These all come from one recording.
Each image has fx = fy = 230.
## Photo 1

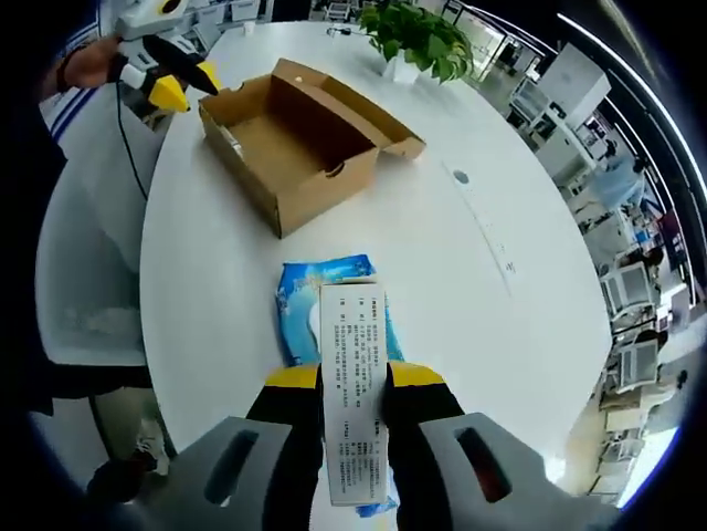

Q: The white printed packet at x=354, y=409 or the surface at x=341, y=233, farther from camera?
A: The surface at x=341, y=233
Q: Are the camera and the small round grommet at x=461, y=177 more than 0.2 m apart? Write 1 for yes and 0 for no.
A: 1
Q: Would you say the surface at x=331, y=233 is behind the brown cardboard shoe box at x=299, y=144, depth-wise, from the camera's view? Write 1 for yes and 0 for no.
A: 0
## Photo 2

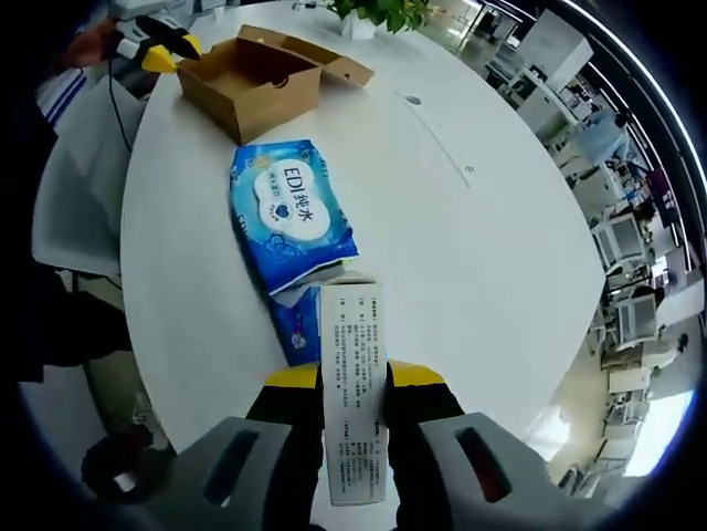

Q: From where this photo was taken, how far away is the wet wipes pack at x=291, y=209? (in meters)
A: 0.231 m
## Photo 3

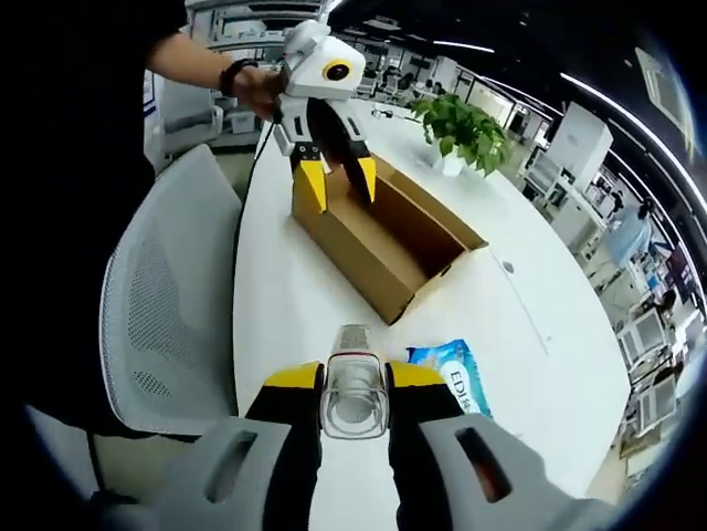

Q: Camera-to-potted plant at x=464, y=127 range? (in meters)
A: 0.580 m
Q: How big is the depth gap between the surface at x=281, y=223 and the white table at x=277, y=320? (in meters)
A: 0.125 m
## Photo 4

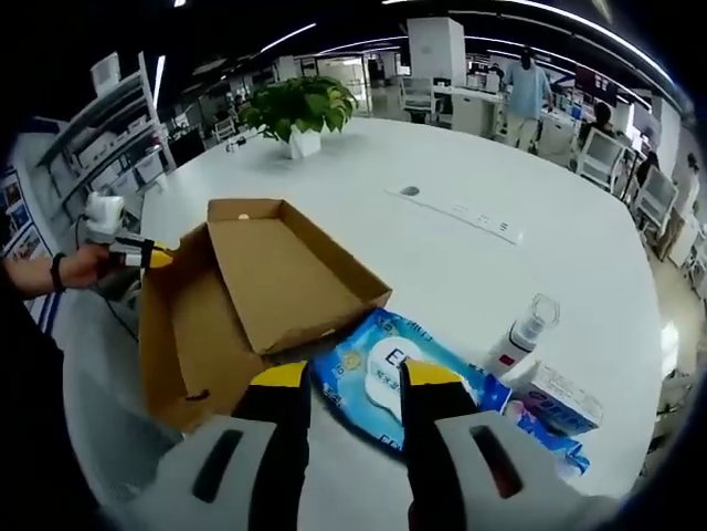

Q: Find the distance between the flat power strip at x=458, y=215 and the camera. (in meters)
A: 0.402 m
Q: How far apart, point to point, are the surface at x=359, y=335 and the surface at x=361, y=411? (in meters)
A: 0.077 m
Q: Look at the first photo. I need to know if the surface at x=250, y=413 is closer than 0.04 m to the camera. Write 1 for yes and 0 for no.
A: 0
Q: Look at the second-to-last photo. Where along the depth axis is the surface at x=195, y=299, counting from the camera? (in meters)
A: 0.267 m
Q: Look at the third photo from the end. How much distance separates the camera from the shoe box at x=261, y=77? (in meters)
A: 0.350 m
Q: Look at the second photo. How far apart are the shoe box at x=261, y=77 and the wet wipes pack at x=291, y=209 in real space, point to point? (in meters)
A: 0.378 m
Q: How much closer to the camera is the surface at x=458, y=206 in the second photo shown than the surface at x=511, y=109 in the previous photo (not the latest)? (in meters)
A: 3.667 m
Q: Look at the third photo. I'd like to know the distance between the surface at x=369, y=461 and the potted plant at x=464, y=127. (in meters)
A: 0.823 m
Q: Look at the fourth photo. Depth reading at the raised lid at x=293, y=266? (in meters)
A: 0.317 m
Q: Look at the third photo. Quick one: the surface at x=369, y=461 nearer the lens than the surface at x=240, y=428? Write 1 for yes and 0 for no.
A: 0
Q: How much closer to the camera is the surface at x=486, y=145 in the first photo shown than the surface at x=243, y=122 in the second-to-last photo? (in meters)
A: 1.500 m
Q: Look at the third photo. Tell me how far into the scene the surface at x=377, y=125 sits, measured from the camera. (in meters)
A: 1.017 m
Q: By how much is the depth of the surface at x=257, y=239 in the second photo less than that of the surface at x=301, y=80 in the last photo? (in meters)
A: 0.317 m
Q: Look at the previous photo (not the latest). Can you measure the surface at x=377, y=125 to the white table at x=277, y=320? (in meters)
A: 1.064 m
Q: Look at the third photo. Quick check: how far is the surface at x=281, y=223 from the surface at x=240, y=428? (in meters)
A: 0.414 m
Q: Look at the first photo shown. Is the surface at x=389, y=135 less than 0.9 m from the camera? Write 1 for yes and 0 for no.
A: 1
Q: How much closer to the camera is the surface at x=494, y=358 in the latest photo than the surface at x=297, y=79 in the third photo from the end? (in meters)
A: 0.074 m
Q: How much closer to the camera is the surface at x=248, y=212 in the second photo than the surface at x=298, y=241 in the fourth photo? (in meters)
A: 0.154 m
